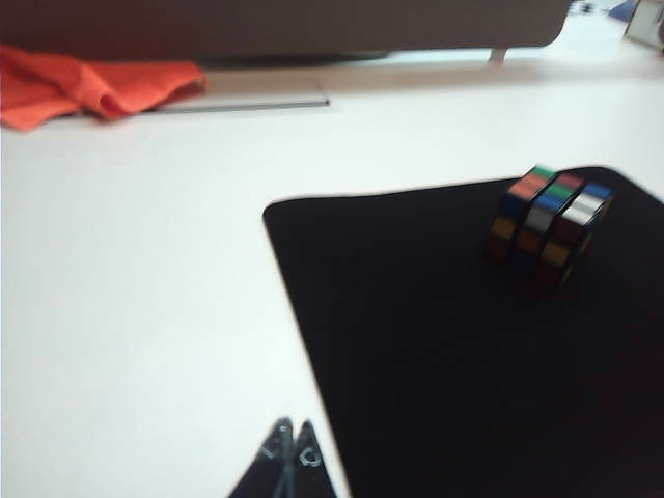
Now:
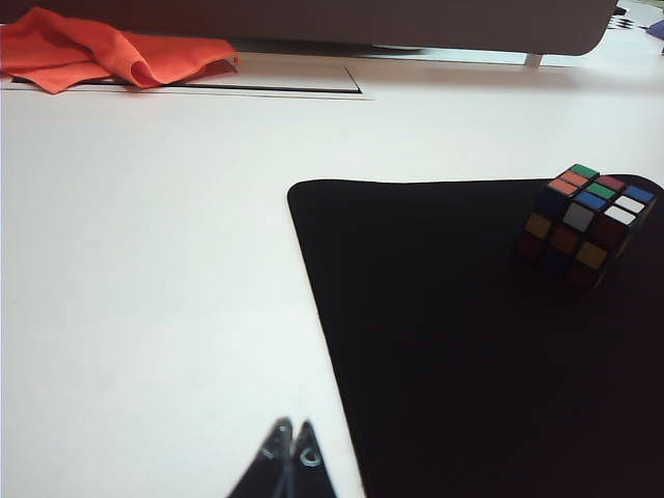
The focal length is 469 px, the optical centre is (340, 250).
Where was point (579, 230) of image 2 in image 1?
[541, 232]
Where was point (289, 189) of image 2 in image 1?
[264, 211]
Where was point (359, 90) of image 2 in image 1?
[327, 102]
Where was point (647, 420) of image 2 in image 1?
[615, 411]
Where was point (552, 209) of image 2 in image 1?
[514, 214]
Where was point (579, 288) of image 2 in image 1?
[547, 286]
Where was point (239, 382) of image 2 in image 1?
[225, 410]
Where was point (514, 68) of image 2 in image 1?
[479, 65]
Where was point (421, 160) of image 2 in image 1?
[392, 169]
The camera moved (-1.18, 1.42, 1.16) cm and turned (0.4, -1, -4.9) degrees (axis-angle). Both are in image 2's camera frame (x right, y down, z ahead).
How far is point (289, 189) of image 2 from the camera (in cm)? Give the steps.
Same point in image 1: (264, 211)
Lens distortion: small
Without the rotation = (264, 211) rotated by (-0.4, 1, 4.9) degrees = (276, 208)
Disparity in y = 208 - 189 = 19 px
Pixels from centre = 208 - 250 = -42 px
Depth = (focal length · move down - pixels from centre · move ahead) / disparity = (469 · 1.42 - (-42) · 1.16) / 19 = (665.98 - (-48.72)) / 19 = 714.7 / 19 = 37.6 cm
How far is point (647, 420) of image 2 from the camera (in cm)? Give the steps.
Same point in image 1: (615, 411)
Lens distortion: small
Without the rotation = (615, 411) rotated by (-0.4, 1, 4.9) degrees = (612, 440)
Disparity in x = 612 - 647 = -35 px
Pixels from centre = 612 - 340 = 272 px
Depth = (focal length · move right - pixels from centre · move ahead) / disparity = (469 · (-1.18) - 272 · 1.16) / (-35) = (-553.42 - 315.52) / (-35) = -868.94 / (-35) = 24.8 cm
